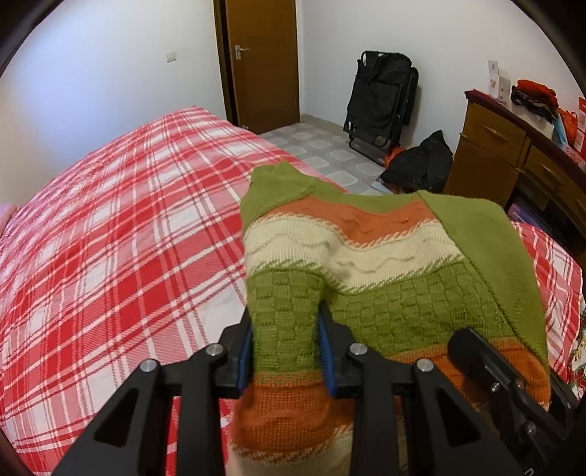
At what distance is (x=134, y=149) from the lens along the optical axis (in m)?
0.558

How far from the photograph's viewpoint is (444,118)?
3.478 ft

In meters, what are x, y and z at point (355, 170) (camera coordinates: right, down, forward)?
(0.518, -0.600, 1.561)

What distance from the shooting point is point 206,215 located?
291 mm

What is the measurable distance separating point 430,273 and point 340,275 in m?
0.056

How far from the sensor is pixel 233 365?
7.2cm

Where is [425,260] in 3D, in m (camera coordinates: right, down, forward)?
(0.086, 0.007, 0.119)

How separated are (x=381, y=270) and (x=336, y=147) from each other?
200.8cm

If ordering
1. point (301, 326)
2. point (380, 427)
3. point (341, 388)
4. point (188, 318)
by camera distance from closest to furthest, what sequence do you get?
point (380, 427), point (341, 388), point (301, 326), point (188, 318)

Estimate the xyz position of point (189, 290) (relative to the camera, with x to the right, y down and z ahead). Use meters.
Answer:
(-0.100, 0.042, 0.213)

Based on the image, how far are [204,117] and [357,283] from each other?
0.862 metres

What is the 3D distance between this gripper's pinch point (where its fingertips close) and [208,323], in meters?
0.098

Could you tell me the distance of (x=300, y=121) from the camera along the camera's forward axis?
93.58 inches

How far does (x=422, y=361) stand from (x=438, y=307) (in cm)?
4.8

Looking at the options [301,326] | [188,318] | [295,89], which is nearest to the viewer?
[301,326]

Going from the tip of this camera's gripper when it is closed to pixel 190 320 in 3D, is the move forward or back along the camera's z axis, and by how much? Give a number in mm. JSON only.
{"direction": "forward", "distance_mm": 61}

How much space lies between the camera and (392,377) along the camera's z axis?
0.206 ft

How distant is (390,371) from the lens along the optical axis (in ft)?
0.214

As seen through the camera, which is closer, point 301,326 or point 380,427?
point 380,427

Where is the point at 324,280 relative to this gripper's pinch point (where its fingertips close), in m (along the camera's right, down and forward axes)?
(0.020, -0.019, -0.019)

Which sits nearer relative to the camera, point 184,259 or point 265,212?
point 265,212

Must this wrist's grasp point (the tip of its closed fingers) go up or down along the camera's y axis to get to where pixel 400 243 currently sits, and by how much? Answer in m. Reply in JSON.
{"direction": "up", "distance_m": 0.039}

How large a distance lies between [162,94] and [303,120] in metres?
1.616

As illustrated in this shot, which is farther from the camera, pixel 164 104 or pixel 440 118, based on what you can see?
pixel 164 104

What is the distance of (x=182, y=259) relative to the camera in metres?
0.241

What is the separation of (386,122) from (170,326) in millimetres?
1727

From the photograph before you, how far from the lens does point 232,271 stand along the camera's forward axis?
0.736 feet
